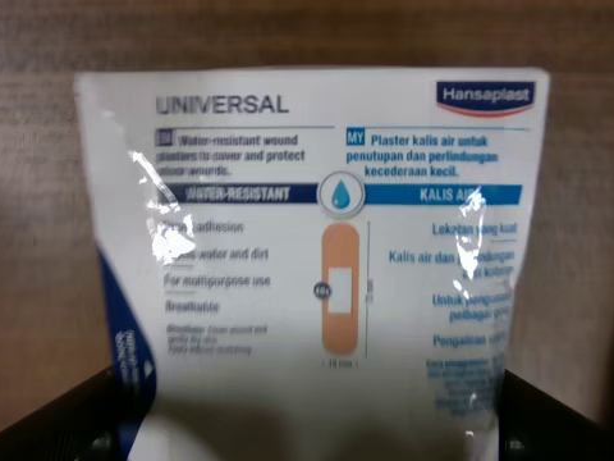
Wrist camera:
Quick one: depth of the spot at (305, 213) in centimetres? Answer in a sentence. It's roughly 8.0 centimetres from the lens.
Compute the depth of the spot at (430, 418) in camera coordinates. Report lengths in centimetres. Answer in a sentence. The camera is 8.5 centimetres from the spot at (430, 418).
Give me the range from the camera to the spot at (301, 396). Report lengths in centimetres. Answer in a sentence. The spot at (301, 396) sits about 8.7 centimetres away.
